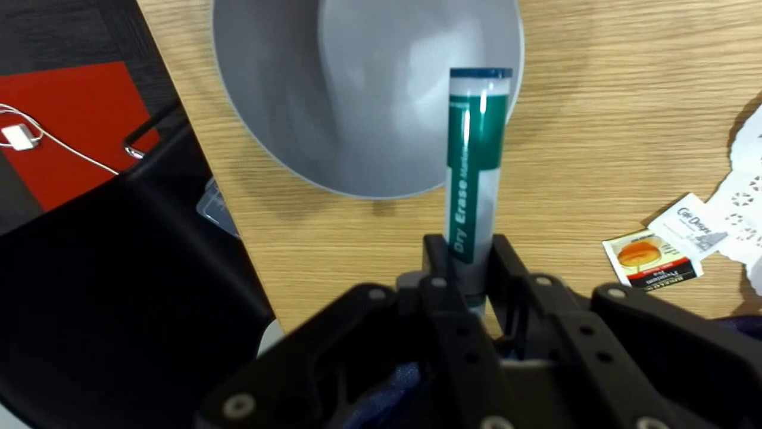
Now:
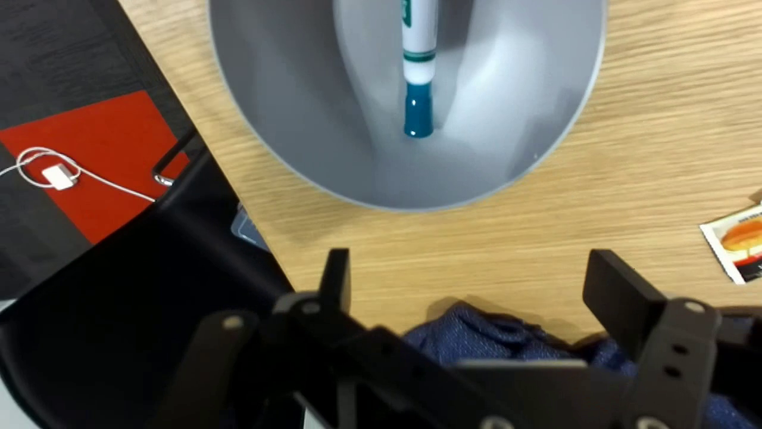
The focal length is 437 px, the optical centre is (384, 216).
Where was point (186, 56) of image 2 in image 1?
[181, 39]
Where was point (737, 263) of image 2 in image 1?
[629, 277]
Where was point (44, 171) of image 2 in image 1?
[4, 130]
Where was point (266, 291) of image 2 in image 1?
[223, 271]
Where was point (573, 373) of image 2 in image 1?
on the gripper
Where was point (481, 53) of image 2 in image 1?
[436, 74]
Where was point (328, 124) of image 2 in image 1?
[301, 116]
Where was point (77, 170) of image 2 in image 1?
[40, 133]
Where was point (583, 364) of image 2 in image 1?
on the gripper
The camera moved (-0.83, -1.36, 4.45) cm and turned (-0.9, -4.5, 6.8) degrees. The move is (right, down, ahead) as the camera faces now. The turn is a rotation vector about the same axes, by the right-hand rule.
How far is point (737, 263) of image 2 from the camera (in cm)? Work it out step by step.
In image 1: (629, 277)
Lens distortion: small
Without the rotation = (629, 277) rotated by (0.9, 4.5, -6.8) degrees = (681, 240)
Disparity in x = 681 - 737 = -56 px
Pixels from centre = 681 - 384 = 297 px
Depth = (focal length · move right - pixels from centre · move ahead) / disparity = (437 · (-0.83) - 297 · 4.45) / (-56) = (-362.71 - 1321.65) / (-56) = -1684.36 / (-56) = 30.1 cm
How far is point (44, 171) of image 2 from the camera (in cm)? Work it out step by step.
In image 1: (4, 130)
Lens distortion: small
Without the rotation = (4, 130) rotated by (0.9, 4.5, -6.8) degrees = (52, 169)
Disparity in x = 52 - 44 = 8 px, too small to triangulate
Depth by eye ≈ 138.6 cm
